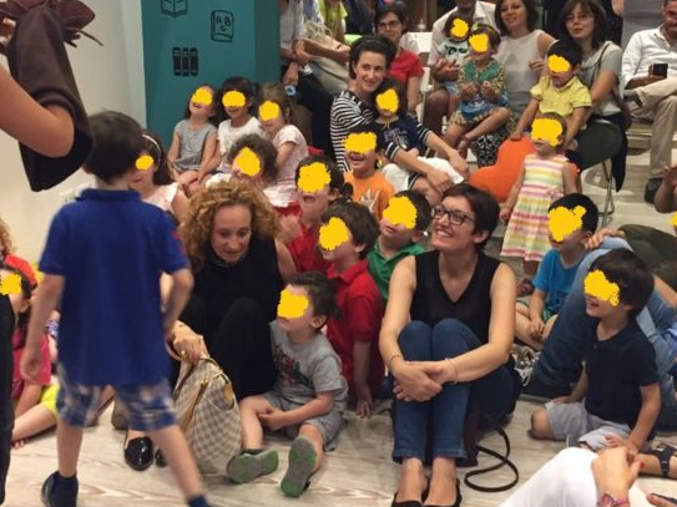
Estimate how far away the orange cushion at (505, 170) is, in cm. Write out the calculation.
Endpoints: (528, 135), (487, 192)
Real size ≈ 29.3 cm
Size in pixels = √((528 - 487)² + (192 - 135)²) = 70 px
Focal length ≈ 1010 px
Depth = focal length · real size / size in pixels = 1010 · 29.3 / 70 = 422.8 cm
